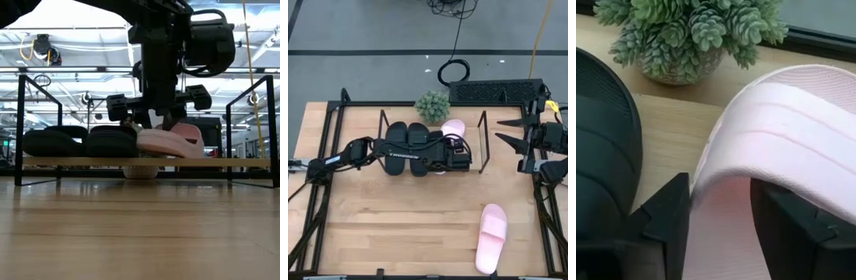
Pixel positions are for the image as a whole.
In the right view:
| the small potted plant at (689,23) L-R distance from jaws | left by 1.6 cm |
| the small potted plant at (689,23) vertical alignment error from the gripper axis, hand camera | up by 6.5 cm |
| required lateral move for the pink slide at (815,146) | right |
